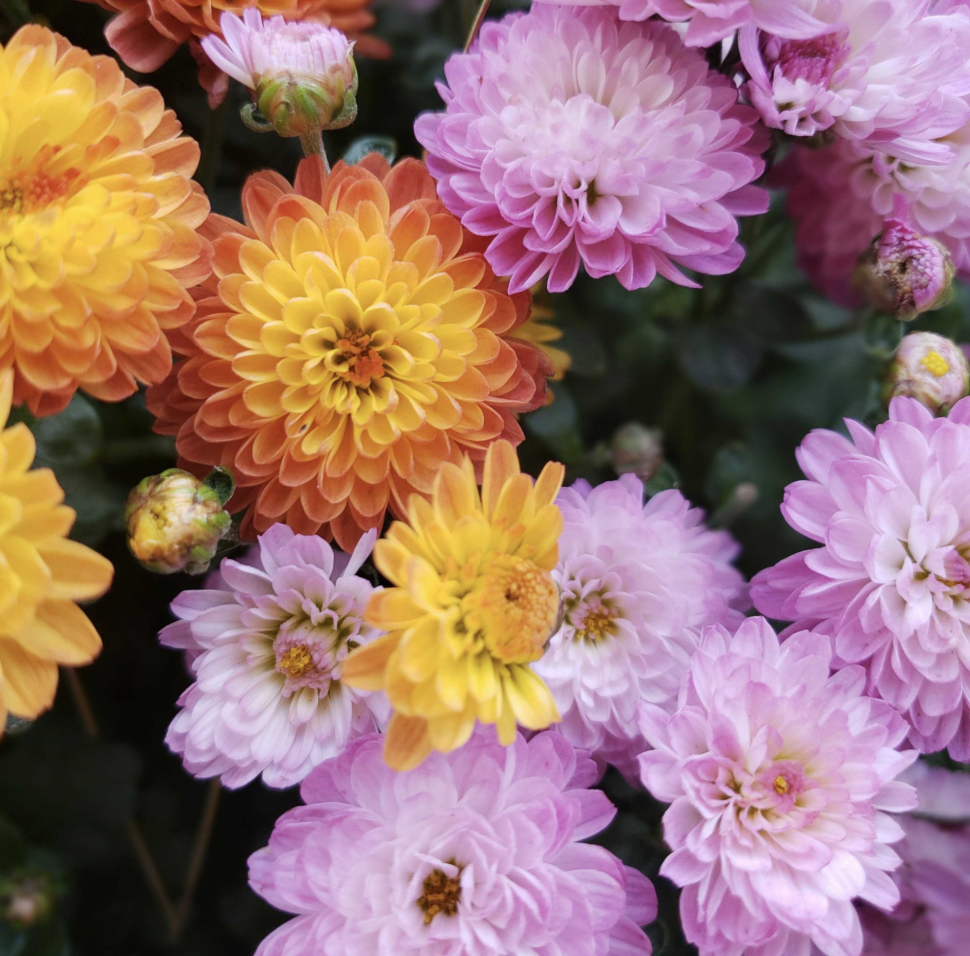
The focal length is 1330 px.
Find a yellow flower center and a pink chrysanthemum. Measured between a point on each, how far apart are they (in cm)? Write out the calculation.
Yellow flower center: at (511, 608), depth ≈ 15.5 cm
Pink chrysanthemum: at (453, 858), depth ≈ 16.9 cm
Difference in the image plane ≈ 3.4 cm
Depth difference = 16.9 − 15.5 = 1.4 cm
Distance = √(difference in the image plane² + depth difference²) = √(3.4² + 1.4²) = 3.7 cm
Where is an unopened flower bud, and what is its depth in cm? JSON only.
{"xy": [289, 71], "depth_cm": 17.0}
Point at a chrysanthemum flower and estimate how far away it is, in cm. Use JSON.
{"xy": [346, 350], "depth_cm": 17.3}
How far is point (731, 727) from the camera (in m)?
0.17
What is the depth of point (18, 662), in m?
0.16
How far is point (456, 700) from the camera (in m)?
0.15
